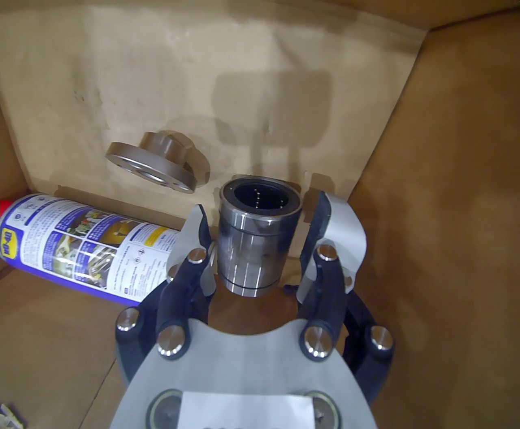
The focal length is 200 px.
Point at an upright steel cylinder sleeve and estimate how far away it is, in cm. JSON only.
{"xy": [256, 239], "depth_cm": 10.6}
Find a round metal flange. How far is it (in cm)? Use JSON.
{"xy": [157, 166], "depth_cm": 10.8}
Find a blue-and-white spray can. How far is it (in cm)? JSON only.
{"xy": [81, 248], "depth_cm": 12.5}
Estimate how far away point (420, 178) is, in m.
0.081
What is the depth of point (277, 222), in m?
0.102
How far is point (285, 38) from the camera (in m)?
0.097
